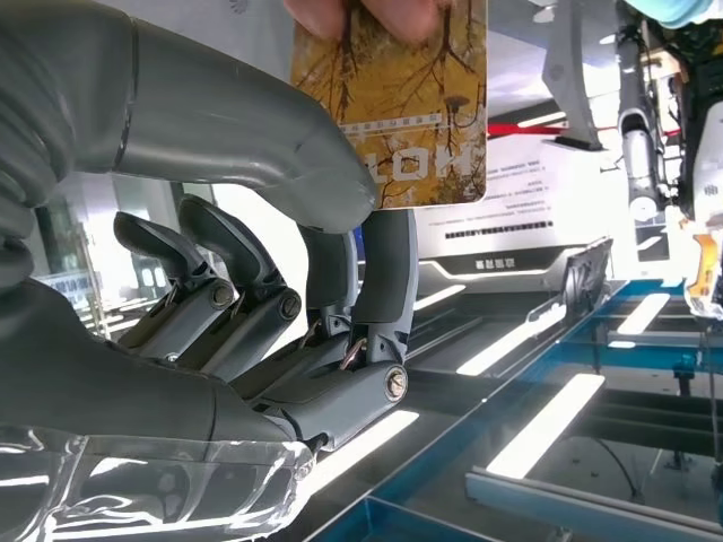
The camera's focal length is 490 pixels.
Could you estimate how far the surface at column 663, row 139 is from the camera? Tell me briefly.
In camera coordinates, the surface at column 663, row 139 has a depth of 1.723 metres.
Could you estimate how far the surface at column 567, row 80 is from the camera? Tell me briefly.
In camera coordinates, the surface at column 567, row 80 has a depth of 2.937 metres.
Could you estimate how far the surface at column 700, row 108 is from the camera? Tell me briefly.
In camera coordinates, the surface at column 700, row 108 has a depth of 1.579 metres.
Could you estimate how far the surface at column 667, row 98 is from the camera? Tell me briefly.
In camera coordinates, the surface at column 667, row 98 has a depth of 1.707 metres.
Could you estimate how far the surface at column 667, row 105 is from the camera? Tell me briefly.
In camera coordinates, the surface at column 667, row 105 has a depth of 1.708 metres.
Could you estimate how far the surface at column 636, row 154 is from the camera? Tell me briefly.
In camera coordinates, the surface at column 636, row 154 has a depth of 1.731 metres.
